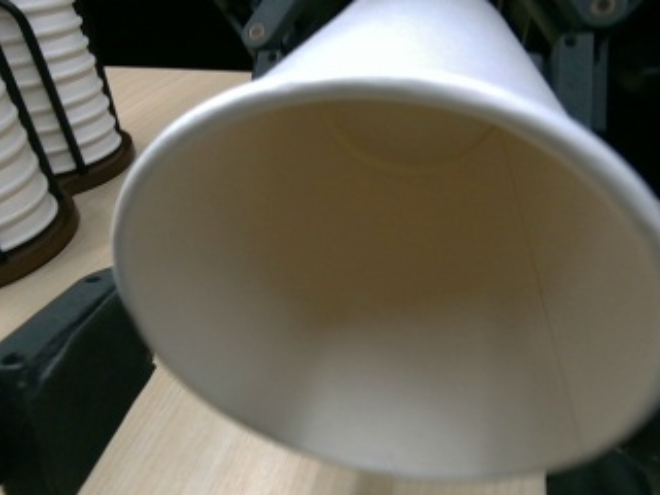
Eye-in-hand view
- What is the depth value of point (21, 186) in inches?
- 9.5 inches
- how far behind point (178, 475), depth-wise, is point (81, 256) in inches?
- 4.0 inches
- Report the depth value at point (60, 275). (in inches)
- 9.7 inches
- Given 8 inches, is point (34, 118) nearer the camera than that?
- no
